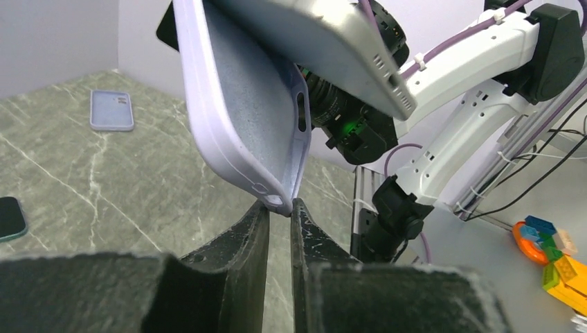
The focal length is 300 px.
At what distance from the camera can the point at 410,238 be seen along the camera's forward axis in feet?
1.607

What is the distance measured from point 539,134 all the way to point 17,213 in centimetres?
95.3

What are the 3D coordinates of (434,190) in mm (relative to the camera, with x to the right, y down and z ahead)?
(215, 33, 452)

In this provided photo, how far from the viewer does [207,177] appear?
572 millimetres

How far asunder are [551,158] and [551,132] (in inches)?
2.32

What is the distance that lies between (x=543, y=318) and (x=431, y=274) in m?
0.770

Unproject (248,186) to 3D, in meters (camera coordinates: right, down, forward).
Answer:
(-0.015, 0.006, 0.101)

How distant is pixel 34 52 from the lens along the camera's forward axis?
22.75 inches

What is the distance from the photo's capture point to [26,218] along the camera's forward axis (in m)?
0.388

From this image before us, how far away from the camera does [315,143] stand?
0.786 metres

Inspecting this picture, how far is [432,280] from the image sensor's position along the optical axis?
3.3cm

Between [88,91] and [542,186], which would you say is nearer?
[88,91]

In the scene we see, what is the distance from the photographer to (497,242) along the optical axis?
74.2 centimetres

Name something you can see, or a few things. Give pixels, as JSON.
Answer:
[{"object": "lilac case", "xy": [242, 118]}]

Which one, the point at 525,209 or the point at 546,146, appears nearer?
the point at 546,146

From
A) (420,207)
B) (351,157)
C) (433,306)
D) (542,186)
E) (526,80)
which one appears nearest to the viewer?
(433,306)

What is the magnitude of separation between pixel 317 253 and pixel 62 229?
444 millimetres

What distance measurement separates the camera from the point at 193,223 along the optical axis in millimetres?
475
